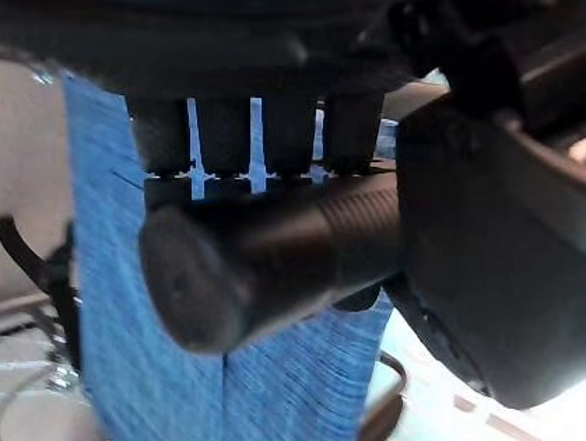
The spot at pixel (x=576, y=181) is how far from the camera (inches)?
2.2 inches.
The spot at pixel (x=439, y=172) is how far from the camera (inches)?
3.0 inches.
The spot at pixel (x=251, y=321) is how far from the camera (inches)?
3.8 inches.
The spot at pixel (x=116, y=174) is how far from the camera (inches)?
15.5 inches.
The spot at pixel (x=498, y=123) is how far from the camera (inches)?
2.5 inches.
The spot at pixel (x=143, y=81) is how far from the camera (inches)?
2.8 inches.
